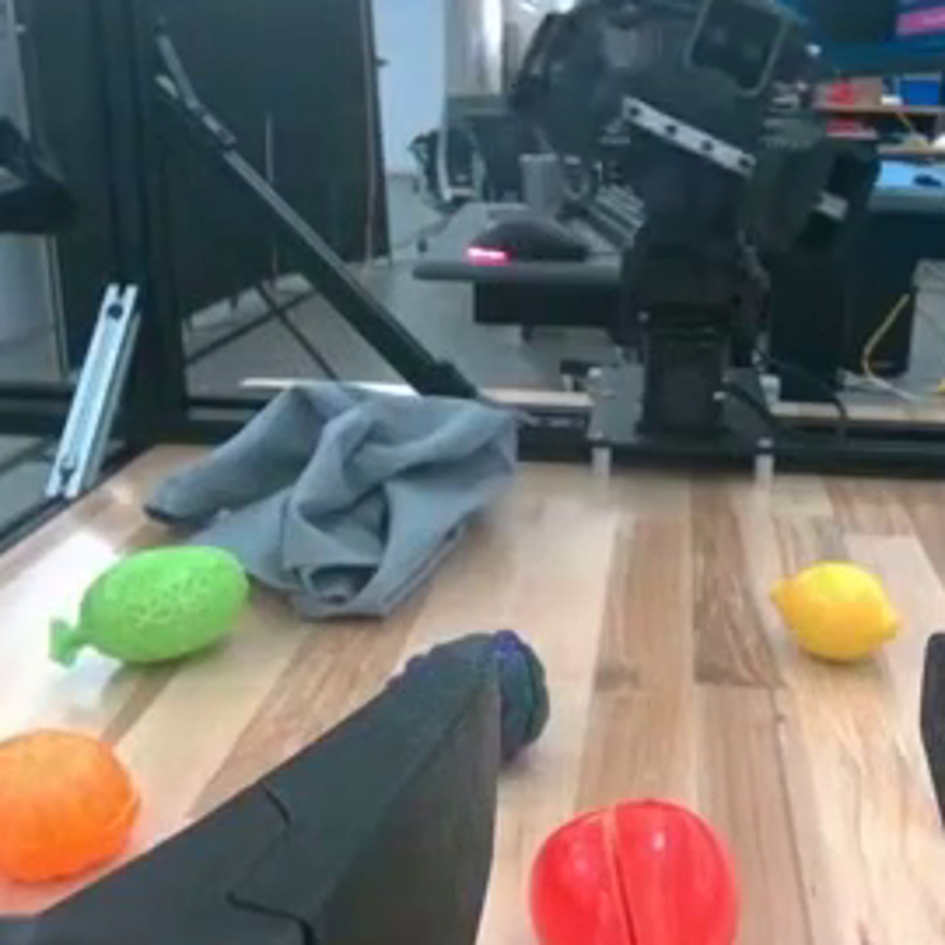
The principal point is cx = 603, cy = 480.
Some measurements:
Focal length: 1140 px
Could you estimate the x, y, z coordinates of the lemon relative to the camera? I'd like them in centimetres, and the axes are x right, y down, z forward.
(9.9, 5.1, 50.1)
